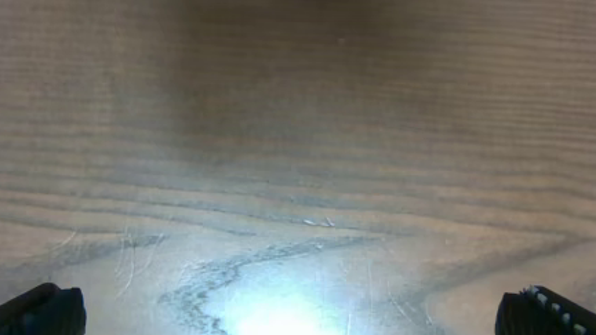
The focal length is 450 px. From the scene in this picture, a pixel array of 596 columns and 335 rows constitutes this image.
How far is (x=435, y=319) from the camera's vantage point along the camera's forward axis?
24.2cm

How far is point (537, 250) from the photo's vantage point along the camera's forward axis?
242mm

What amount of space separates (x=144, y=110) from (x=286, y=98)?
0.233ft

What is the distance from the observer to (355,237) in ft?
0.769

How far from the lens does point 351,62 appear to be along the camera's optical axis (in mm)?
226

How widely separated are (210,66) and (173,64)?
0.018 metres

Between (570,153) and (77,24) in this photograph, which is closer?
(77,24)

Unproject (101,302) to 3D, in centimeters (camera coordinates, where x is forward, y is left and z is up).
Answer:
(22.9, 10.0, -6.9)

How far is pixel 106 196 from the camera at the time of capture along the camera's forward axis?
0.734 feet

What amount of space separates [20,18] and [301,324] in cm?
20.8

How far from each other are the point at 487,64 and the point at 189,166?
16.2 cm

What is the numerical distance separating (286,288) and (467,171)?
113mm

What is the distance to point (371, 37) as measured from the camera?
0.226 meters

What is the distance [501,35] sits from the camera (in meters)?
0.230

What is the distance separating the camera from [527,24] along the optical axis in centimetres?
23.1

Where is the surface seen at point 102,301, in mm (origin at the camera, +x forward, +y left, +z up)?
(228, 100, -68)

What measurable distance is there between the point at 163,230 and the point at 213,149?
0.048 meters

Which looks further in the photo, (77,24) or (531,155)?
(531,155)

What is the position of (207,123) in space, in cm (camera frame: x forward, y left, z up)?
(22.4, 4.5, 2.2)

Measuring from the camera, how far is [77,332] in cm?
10.1
